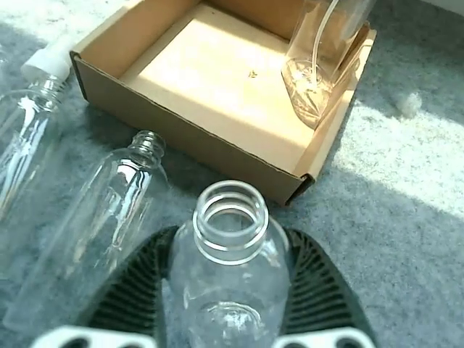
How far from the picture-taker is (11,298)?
6.20 inches

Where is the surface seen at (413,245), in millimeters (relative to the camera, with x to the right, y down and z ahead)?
(112, 46, 213)

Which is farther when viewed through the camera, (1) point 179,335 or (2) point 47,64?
(2) point 47,64

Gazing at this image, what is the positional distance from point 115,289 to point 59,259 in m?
0.10

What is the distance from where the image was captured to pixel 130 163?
0.18 m

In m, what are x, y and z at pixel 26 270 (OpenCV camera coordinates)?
(-0.107, 0.048, 0.165)

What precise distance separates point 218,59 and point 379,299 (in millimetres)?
202

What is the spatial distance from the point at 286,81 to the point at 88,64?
0.14 meters

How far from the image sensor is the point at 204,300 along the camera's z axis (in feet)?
0.36

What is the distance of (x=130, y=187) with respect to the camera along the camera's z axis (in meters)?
0.19

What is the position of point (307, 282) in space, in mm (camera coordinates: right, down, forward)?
(20, 32, 96)

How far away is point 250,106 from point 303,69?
5.6 cm

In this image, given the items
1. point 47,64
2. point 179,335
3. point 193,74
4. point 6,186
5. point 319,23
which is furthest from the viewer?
point 193,74

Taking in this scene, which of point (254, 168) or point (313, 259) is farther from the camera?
point (254, 168)

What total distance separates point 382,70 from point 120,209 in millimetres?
246

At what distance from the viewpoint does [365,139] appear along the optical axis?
0.25 m

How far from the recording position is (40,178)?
0.19 metres

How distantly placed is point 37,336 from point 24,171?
9.0 cm

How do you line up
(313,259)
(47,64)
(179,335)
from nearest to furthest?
(313,259) < (179,335) < (47,64)

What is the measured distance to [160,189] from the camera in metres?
0.20

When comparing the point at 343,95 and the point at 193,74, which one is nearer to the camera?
the point at 343,95

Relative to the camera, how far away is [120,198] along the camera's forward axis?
7.52 inches

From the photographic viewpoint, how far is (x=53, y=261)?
0.17m
